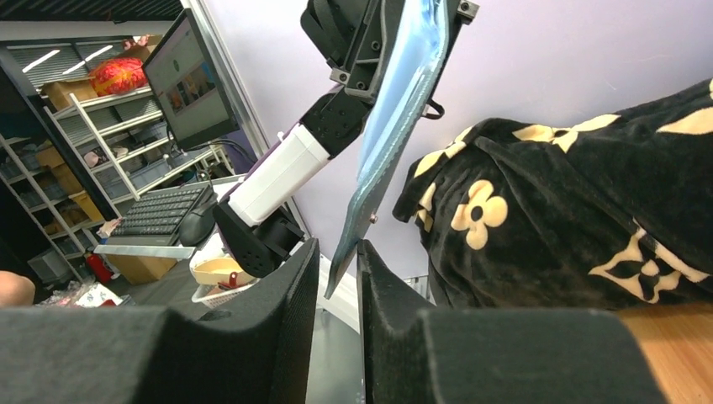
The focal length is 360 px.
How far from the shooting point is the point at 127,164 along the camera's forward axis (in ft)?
12.818

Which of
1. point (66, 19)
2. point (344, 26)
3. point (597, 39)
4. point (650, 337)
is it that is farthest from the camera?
point (66, 19)

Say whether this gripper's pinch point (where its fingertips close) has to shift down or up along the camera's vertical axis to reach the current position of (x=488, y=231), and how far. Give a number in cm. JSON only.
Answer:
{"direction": "down", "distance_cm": 3.2}

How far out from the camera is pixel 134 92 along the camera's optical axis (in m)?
4.018

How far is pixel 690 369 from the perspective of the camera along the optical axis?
475mm

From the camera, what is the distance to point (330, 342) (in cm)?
78.4

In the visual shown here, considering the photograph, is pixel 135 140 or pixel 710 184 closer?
pixel 710 184

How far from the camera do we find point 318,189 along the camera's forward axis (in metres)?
0.812

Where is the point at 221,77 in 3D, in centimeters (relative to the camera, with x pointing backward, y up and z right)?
(-72.6, 24.6, -26.5)

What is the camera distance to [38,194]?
396.3 centimetres

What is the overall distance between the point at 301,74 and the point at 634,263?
63.3cm

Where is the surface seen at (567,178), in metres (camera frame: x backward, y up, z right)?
(-0.523, 0.031, 0.313)

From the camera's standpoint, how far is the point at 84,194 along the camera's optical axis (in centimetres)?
389.5

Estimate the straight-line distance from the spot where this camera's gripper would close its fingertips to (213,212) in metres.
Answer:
0.392

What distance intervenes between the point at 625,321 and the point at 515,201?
0.864ft

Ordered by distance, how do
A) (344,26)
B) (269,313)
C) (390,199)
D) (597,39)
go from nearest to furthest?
1. (269,313)
2. (344,26)
3. (597,39)
4. (390,199)

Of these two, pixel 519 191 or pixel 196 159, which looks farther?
pixel 196 159

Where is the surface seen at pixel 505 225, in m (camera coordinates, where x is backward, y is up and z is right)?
(-0.559, -0.040, 0.237)

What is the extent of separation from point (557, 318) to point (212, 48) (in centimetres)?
80.0

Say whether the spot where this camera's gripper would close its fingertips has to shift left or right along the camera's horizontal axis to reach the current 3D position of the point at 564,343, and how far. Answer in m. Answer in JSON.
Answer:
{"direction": "right", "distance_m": 0.025}

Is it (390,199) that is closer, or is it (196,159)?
(390,199)

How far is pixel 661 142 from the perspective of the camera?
492 mm

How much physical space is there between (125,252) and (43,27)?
4341 millimetres

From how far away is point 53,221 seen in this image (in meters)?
4.093

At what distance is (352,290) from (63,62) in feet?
15.660

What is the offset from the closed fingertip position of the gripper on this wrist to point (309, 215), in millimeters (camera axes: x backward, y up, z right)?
(-700, -18, -95)

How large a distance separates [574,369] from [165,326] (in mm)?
37
